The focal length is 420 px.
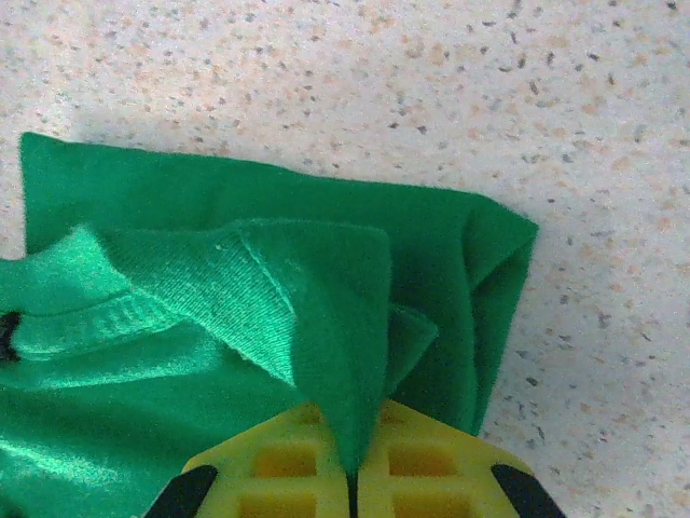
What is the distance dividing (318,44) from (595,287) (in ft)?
0.34

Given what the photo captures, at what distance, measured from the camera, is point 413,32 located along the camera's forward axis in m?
0.12

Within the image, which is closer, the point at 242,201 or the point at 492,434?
the point at 492,434

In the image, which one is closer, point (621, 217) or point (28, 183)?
point (621, 217)

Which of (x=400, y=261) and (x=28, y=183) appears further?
(x=28, y=183)

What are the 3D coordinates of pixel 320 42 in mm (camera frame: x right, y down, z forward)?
(-8, -68, 128)

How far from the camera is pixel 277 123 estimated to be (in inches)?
5.36

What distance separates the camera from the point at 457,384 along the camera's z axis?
0.11 meters

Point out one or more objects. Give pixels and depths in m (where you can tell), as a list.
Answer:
- green t-shirt (259, 313)
- speckled table (431, 97): 0.116 m

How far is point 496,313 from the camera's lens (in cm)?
10.9

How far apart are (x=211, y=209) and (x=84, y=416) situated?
0.09m

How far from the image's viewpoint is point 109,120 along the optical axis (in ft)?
0.55

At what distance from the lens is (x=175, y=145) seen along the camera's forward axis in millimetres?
154

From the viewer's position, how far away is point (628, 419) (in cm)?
10.0

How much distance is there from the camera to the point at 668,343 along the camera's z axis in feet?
0.32

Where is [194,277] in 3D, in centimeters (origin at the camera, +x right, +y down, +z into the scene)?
(-3.6, 0.3, 10.0)

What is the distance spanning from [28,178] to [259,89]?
0.12 metres

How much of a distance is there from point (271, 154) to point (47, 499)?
155 mm
